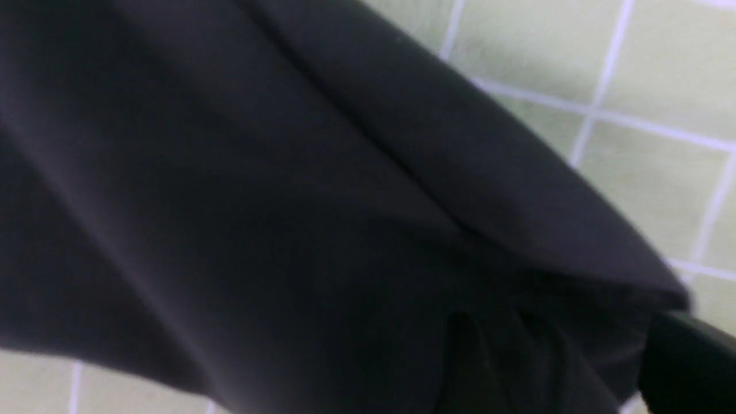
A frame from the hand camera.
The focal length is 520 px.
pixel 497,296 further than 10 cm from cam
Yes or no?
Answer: Yes
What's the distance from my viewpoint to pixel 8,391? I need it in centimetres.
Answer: 19.1 cm
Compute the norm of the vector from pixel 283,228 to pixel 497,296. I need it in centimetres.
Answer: 7.4 cm
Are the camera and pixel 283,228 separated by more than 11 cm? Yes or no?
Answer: Yes
